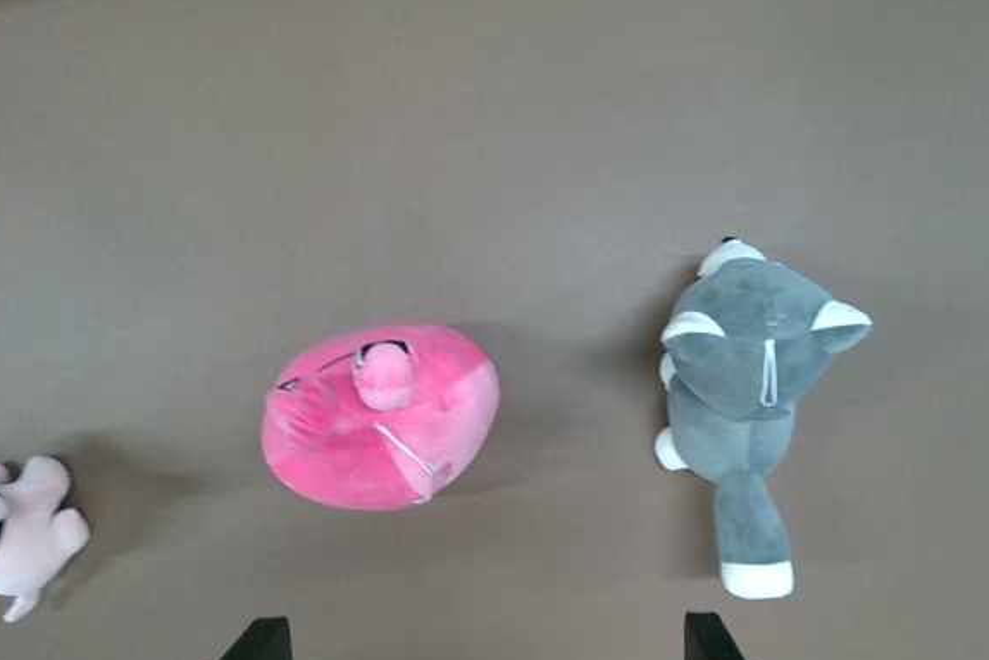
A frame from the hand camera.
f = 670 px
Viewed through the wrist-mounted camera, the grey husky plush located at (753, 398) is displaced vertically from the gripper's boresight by 1.3 centimetres up.
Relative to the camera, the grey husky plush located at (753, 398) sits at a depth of 46.9 centimetres.
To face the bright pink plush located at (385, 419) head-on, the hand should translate 8.8 centimetres left and 0.0 centimetres up.
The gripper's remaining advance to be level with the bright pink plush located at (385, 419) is 29.9 centimetres.
